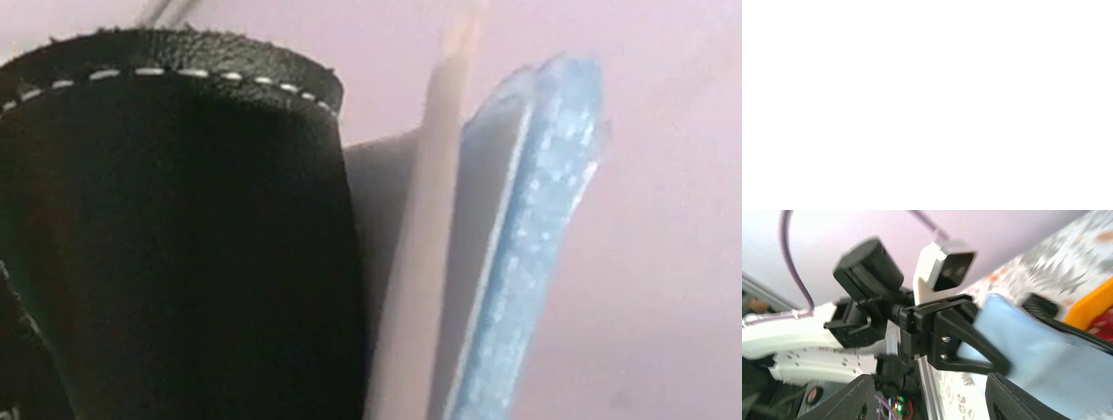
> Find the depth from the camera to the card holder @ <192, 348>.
0.066 m.
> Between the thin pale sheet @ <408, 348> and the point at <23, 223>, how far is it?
0.032 m.
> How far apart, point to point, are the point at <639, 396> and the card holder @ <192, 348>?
0.774 m.
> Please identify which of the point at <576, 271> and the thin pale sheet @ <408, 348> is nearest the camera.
The thin pale sheet @ <408, 348>.
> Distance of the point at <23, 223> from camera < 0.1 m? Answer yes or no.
Yes.
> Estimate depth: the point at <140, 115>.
0.066 m.
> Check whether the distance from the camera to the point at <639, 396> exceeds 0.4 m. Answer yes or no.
Yes.
